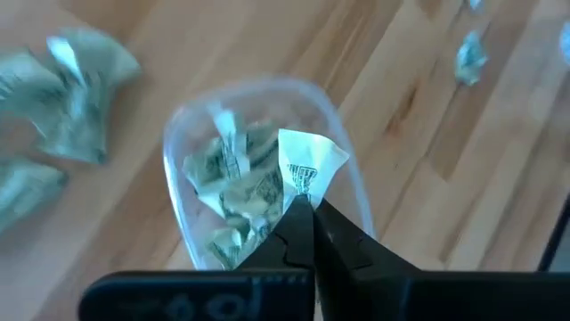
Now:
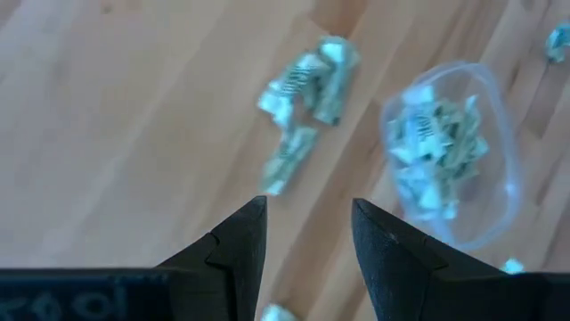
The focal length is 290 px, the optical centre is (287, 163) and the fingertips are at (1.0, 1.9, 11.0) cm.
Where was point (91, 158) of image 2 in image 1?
out of view
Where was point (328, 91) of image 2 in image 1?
[67, 114]
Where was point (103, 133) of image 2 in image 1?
out of view
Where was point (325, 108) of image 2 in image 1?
[64, 138]
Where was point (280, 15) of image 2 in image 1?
out of view
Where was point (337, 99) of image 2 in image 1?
[89, 126]
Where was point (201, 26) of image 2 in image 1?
out of view
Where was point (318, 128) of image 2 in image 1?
[66, 168]
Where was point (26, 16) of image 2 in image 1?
out of view
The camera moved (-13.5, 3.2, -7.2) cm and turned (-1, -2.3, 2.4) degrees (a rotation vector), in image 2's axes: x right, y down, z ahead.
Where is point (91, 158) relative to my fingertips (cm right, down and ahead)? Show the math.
Same point in image 1: out of view, so can't triangulate
Depth ~ 17.4 cm
Right of the camera = (x - centre x) * depth / focal length = (91 - 287) * 17.4 / 290 = -11.8 cm
Down from the camera = (y - centre y) * depth / focal length = (158 - 163) * 17.4 / 290 = -0.3 cm
From the fingertips = (right, down, depth) - fingertips = (-11.8, -0.3, 17.4) - (1.0, 1.9, 11.0) = (-12.8, -2.2, 6.4) cm
Would closing now pinch that exact spot? no
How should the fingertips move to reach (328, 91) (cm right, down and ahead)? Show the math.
Same point in image 1: (67, 114)
Lens distortion: small
With the camera's turn undone = (67, 114) rotated by (1, 2.3, -2.4) degrees = (82, 119)
Shift in x = 82 - 328 = -246 px
Pixels from centre = 82 - 287 = -205 px
Depth = (focal length * move right - pixels from centre * move ahead) / shift = (290 * (-13.5) - (-205) * (-7.2)) / (-246) = (-3915 - 1476) / (-246) = -5391 / (-246) = 21.9 cm
Right of the camera = (x - centre x) * depth / focal length = (328 - 287) * 21.9 / 290 = 3.1 cm
Down from the camera = (y - centre y) * depth / focal length = (91 - 163) * 21.9 / 290 = -5.4 cm
From the fingertips = (right, down, depth) - fingertips = (3.1, -5.4, 21.9) - (1.0, 1.9, 11.0) = (2.1, -7.3, 10.9) cm
Would closing now pinch that exact spot? no
